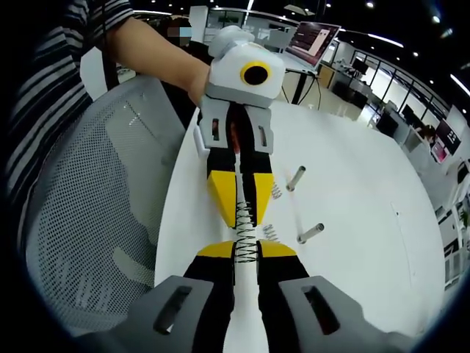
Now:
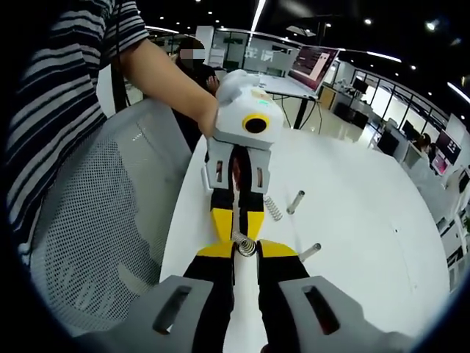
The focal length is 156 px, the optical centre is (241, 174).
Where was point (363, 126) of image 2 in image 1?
[362, 107]
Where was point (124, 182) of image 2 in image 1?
[115, 164]
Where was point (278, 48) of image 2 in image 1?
[275, 27]
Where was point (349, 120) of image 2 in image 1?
[348, 100]
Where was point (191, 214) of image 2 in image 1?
[186, 193]
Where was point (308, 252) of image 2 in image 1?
[310, 232]
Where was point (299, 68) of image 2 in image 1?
[298, 44]
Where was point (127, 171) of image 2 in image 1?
[118, 153]
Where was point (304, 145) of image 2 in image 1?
[303, 121]
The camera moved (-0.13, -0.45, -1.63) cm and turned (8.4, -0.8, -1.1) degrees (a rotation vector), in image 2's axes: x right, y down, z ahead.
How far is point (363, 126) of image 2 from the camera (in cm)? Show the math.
Match in image 1: (362, 107)
Lens distortion: too large to triangulate
Depth ≈ 367.6 cm
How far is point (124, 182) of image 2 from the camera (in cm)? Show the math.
Match in image 1: (115, 164)
Lens distortion: too large to triangulate
Depth ≈ 19.4 cm
